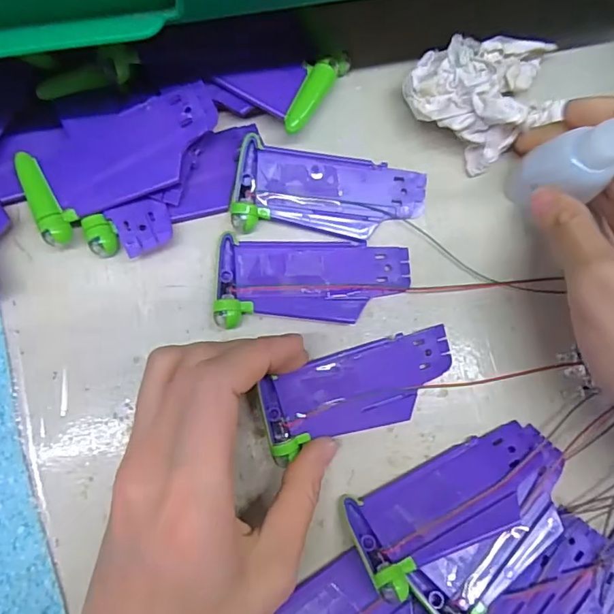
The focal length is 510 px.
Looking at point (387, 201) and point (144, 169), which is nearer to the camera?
point (144, 169)

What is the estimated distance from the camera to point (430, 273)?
248mm

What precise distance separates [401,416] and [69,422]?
147mm

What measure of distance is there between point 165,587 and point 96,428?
0.277ft

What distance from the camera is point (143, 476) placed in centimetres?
17.1

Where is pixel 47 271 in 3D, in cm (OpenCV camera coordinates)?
(-11.7, -1.6, 23.2)

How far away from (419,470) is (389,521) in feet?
0.089

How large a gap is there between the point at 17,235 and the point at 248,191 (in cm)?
10.6

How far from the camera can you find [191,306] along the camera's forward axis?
0.777 feet

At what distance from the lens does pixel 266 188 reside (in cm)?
24.1

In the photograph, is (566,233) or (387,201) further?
(387,201)

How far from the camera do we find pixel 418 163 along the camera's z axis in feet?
0.843

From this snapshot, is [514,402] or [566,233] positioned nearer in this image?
[566,233]

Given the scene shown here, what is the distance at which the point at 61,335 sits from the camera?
0.754 feet

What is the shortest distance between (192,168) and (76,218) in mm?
56

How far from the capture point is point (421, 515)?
219 millimetres

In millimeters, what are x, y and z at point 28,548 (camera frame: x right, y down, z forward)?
(-115, 100, 212)

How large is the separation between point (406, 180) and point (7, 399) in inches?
8.15

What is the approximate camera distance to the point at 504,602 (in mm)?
214

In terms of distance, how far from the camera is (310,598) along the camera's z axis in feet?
0.708

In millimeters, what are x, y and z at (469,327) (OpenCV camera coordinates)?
(78, 10, 247)
